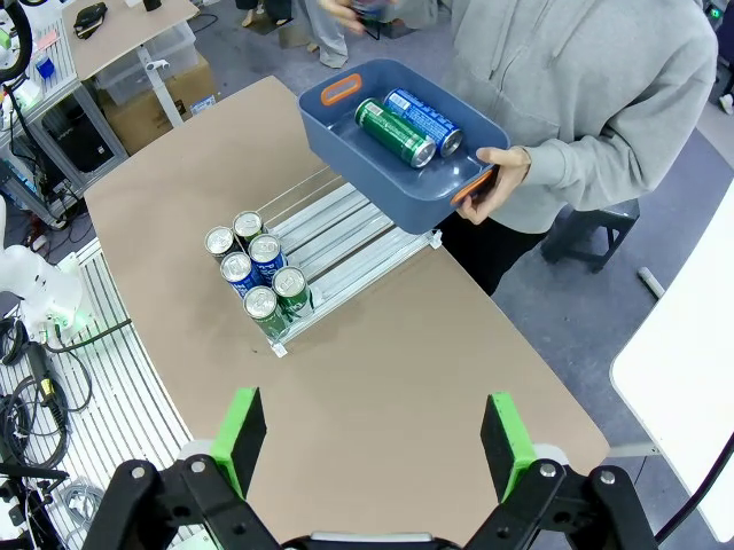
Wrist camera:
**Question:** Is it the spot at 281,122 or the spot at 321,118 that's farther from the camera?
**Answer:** The spot at 281,122 is the more distant one.

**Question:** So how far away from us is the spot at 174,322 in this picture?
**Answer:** Looks like 74.6 centimeters.

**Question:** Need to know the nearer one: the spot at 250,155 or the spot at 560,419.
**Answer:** It's the spot at 560,419.

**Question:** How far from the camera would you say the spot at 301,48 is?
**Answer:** The depth is 230.0 centimeters.

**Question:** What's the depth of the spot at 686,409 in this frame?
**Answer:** Close to 66.9 centimeters.

